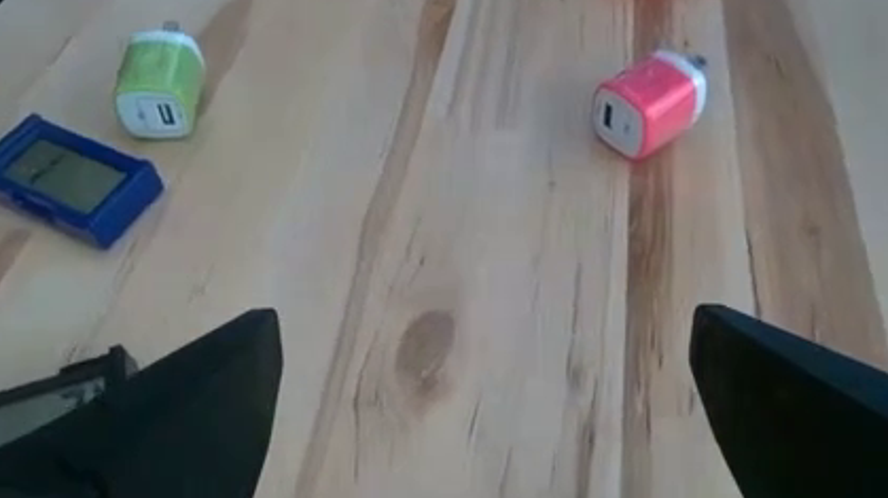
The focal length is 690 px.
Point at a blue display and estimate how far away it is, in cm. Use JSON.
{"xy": [79, 185], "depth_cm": 25.8}
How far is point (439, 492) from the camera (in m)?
0.202
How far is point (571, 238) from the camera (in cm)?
25.9
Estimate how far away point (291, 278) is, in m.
0.248
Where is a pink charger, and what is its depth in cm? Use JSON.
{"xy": [649, 98], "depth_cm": 26.5}
